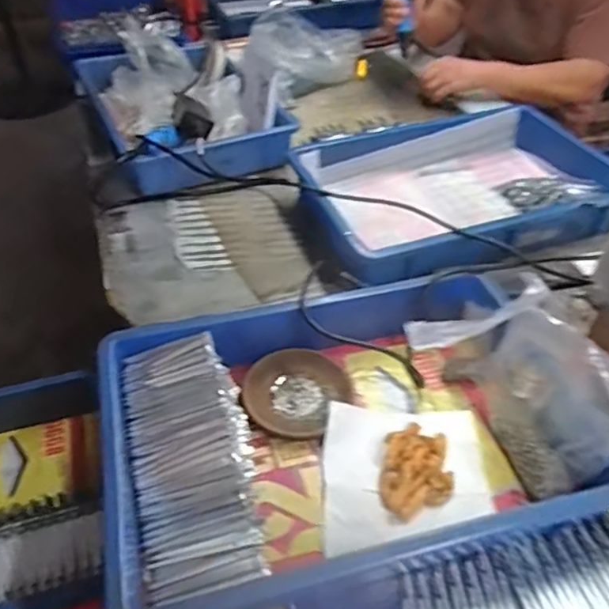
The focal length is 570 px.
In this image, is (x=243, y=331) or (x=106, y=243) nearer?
(x=243, y=331)

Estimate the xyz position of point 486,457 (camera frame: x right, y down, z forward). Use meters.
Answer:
(0.175, 0.148, 0.559)

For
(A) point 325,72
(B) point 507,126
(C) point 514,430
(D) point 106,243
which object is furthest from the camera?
(A) point 325,72

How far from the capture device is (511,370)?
54.2cm

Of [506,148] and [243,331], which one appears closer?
[243,331]

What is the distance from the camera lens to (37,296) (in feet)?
5.015

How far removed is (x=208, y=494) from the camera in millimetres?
487

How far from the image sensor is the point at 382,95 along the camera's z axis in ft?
3.935

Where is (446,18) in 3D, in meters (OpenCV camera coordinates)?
(0.305, -0.615, 1.237)

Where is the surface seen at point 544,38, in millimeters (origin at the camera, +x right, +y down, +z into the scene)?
(463, -514, 1119)

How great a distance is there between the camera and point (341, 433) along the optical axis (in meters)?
0.562

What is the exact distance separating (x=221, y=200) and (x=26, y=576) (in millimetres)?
549

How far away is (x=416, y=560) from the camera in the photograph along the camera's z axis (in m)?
0.488

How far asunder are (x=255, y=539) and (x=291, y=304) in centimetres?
23.8

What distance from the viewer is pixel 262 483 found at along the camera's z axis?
53.4cm

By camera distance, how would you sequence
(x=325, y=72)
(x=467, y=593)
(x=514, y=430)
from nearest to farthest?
1. (x=467, y=593)
2. (x=514, y=430)
3. (x=325, y=72)

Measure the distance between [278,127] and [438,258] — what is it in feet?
1.155

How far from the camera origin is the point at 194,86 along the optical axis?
1.091 metres

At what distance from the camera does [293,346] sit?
0.639m

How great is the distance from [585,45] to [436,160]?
41.4 cm

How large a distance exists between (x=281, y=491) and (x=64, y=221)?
4.677ft

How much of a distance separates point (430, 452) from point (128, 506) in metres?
0.279

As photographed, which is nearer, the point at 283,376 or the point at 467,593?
the point at 467,593
